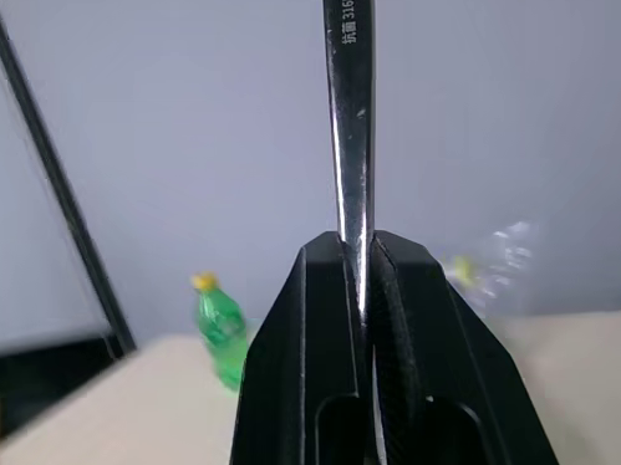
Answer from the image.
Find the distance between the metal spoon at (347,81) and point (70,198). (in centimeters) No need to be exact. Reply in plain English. About 100 cm, straight-line.
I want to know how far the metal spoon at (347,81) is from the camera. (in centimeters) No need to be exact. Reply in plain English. The camera is 10 cm from the metal spoon at (347,81).
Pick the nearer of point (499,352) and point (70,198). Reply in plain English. I'd say point (499,352).
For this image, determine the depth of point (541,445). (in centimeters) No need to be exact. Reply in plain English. It's about 6 cm away.
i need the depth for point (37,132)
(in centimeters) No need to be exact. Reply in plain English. Roughly 93 cm from the viewpoint.
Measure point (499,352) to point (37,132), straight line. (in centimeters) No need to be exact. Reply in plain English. Roughly 105 cm in a straight line.
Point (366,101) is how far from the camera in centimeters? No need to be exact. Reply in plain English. The depth is 10 cm.
